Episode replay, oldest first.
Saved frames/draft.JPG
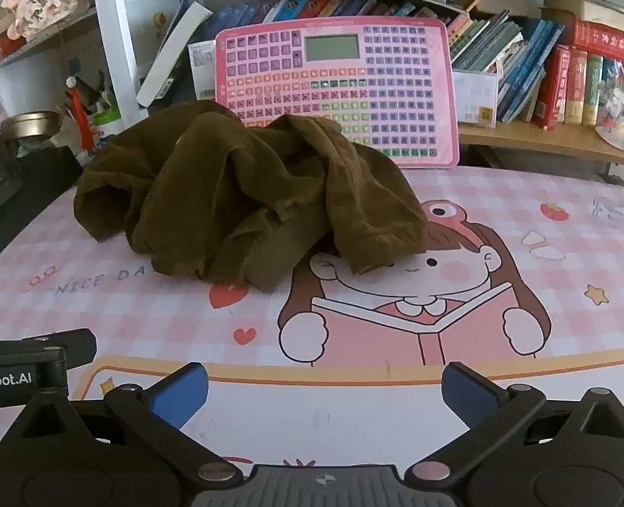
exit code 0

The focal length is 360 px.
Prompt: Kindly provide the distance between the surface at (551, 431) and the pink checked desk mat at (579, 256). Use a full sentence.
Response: Taking depth into account, the surface at (551, 431) and the pink checked desk mat at (579, 256) are 30.4 cm apart.

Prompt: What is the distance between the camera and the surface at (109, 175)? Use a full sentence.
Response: The distance between the lens and the surface at (109, 175) is 34.1 cm.

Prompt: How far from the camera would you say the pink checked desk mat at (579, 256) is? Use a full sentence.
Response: In camera coordinates, the pink checked desk mat at (579, 256) has a depth of 28.9 cm.

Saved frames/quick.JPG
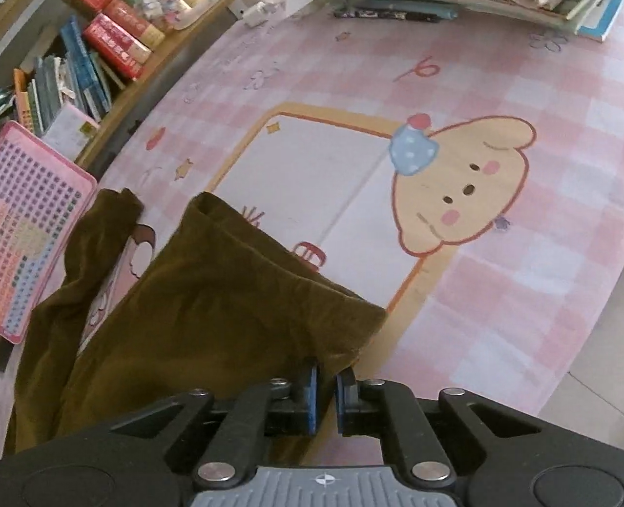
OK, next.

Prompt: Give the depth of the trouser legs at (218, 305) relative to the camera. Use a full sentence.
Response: From the lens, the trouser legs at (218, 305) are about 22.0 cm away.

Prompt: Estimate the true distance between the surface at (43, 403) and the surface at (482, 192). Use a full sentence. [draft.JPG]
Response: Taking depth into account, the surface at (43, 403) and the surface at (482, 192) are 43.4 cm apart.

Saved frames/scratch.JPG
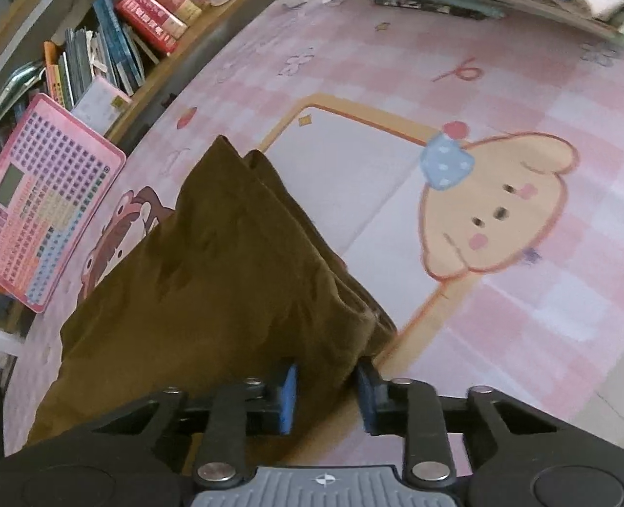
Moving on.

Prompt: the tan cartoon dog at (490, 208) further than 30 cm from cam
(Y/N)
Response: N

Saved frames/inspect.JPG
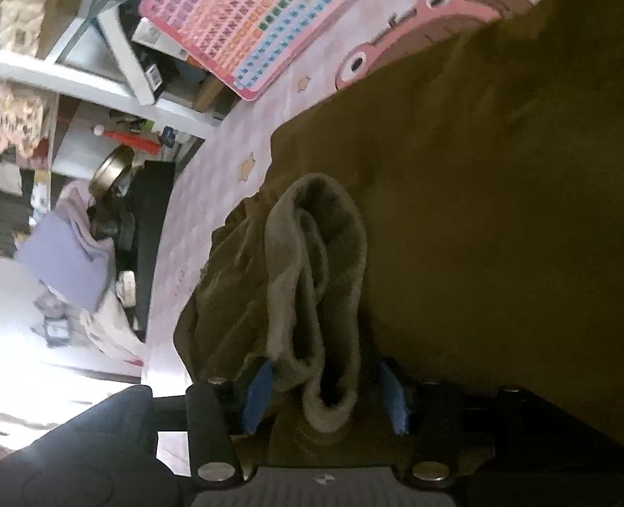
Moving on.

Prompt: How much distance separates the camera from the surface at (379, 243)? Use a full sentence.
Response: From the lens, the surface at (379, 243) is about 18.0 cm away.

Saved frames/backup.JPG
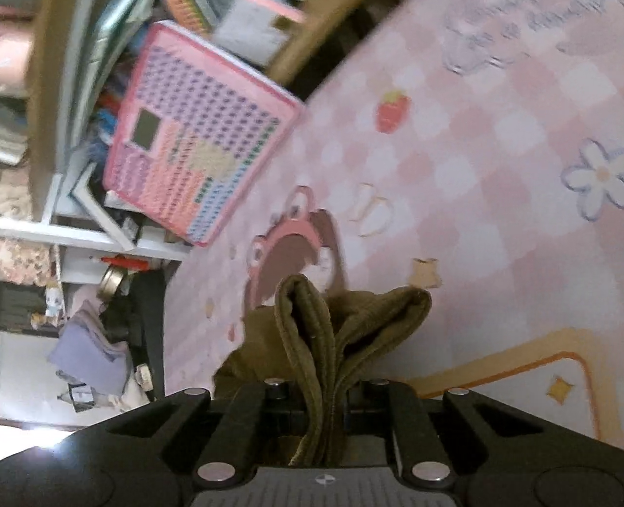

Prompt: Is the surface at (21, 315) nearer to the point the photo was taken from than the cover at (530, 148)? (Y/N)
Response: N

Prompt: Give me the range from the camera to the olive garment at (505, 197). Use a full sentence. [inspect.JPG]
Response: The picture puts the olive garment at (505, 197) at a depth of 13.1 cm.

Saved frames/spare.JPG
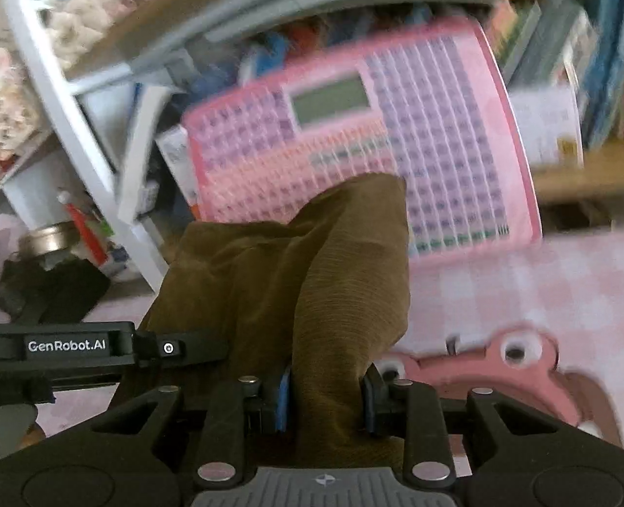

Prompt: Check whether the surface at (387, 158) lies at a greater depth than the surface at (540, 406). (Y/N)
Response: Y

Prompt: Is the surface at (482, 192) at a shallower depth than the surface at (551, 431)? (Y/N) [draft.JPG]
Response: N

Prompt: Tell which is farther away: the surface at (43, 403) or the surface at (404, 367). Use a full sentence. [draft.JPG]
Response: Depth comparison of the surface at (43, 403) and the surface at (404, 367): the farther is the surface at (404, 367).

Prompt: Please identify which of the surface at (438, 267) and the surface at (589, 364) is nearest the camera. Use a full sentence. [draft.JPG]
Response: Depth-wise, of the surface at (438, 267) and the surface at (589, 364), the nearer is the surface at (589, 364).

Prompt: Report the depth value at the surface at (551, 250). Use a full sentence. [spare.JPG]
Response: The picture puts the surface at (551, 250) at a depth of 26.6 cm.

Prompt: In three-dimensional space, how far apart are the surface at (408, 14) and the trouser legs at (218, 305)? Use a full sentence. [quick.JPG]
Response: Measured point to point, the surface at (408, 14) and the trouser legs at (218, 305) are 29.2 cm apart.

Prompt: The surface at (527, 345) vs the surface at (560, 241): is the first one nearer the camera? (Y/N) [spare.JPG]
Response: Y

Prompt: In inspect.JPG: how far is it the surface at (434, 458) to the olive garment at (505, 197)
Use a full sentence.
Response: The distance from the surface at (434, 458) to the olive garment at (505, 197) is 11.2 cm.

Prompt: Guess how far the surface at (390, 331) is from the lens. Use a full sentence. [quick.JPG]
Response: From the lens, the surface at (390, 331) is about 16.4 cm away.

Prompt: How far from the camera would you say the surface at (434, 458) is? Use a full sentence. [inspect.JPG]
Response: The surface at (434, 458) lies at roughly 5.5 cm from the camera.

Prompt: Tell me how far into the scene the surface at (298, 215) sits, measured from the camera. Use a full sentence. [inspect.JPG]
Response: Judging by eye, the surface at (298, 215) is 18.7 cm from the camera.

